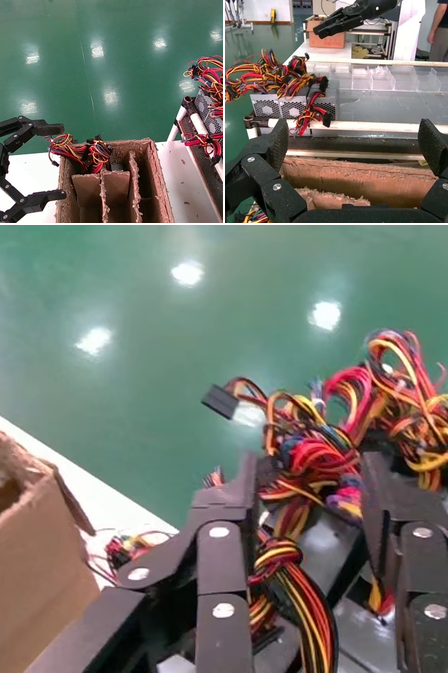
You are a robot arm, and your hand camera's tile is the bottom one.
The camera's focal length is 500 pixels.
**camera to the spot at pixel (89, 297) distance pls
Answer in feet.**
The camera sees the spot at pixel (89, 297) at a depth of 7.2 feet.

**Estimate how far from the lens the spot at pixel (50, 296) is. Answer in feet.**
The distance between the lens and the spot at pixel (50, 296) is 7.2 feet.

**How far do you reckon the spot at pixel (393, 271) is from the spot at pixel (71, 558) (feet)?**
The straight-line distance between the spot at pixel (393, 271) and the spot at pixel (71, 558) is 6.4 feet.

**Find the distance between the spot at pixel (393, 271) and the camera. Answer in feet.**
The estimated depth of the spot at pixel (393, 271) from the camera is 6.7 feet.

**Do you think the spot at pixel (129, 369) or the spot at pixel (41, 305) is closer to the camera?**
When the spot at pixel (129, 369) and the spot at pixel (41, 305) are compared by distance to the camera, the closer is the spot at pixel (129, 369).

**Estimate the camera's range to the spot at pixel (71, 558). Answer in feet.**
The depth of the spot at pixel (71, 558) is 1.7 feet.

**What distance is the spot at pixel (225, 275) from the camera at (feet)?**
The photo places the spot at pixel (225, 275) at a depth of 7.4 feet.

